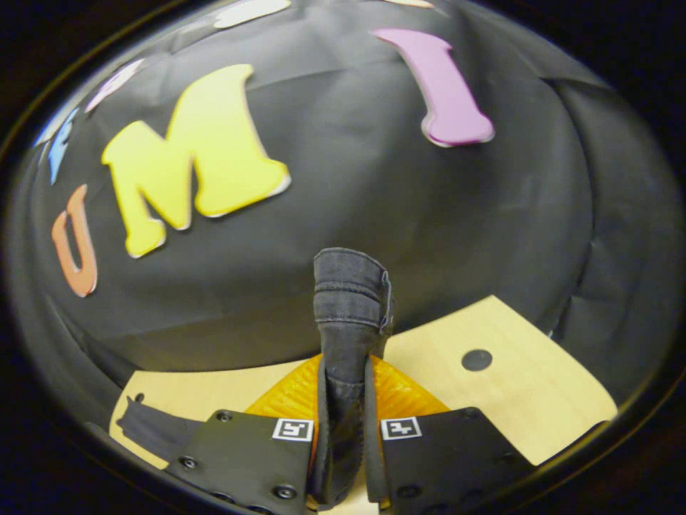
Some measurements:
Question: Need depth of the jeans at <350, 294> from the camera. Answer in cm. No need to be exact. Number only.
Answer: 14

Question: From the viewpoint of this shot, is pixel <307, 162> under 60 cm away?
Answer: Yep

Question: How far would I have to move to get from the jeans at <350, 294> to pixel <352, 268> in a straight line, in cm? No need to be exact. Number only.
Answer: 2

